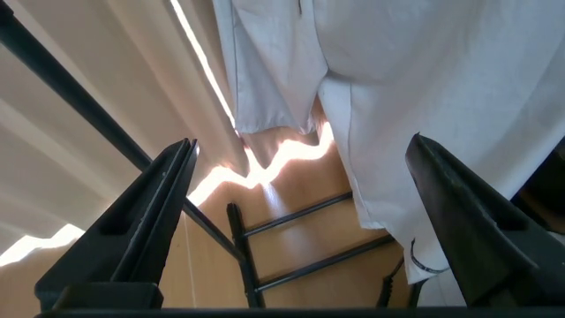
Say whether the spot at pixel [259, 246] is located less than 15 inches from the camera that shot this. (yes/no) no
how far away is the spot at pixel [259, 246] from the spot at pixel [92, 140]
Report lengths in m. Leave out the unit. 0.52
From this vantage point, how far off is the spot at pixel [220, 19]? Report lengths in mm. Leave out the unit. 531
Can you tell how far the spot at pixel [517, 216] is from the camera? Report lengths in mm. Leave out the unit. 139
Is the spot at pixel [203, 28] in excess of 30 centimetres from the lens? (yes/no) yes
